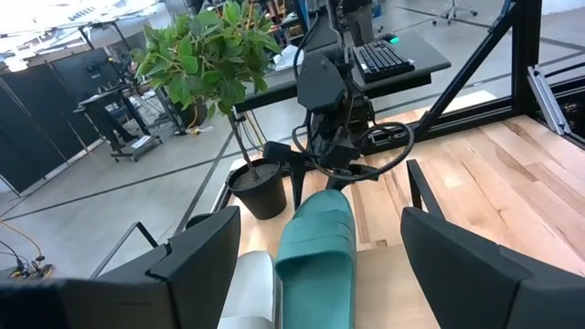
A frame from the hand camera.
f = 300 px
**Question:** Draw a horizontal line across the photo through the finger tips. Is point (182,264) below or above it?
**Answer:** Below.

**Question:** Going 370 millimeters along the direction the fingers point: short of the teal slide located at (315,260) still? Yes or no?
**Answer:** No.

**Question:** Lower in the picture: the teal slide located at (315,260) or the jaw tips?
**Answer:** The teal slide located at (315,260).

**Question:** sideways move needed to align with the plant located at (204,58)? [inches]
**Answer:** Left by 6.1 inches.

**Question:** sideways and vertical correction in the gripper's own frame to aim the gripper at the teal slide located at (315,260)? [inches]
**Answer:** Right by 0.6 inches and down by 7.6 inches.

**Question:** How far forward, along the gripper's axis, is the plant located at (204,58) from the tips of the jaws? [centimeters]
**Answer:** 39.7 centimeters.

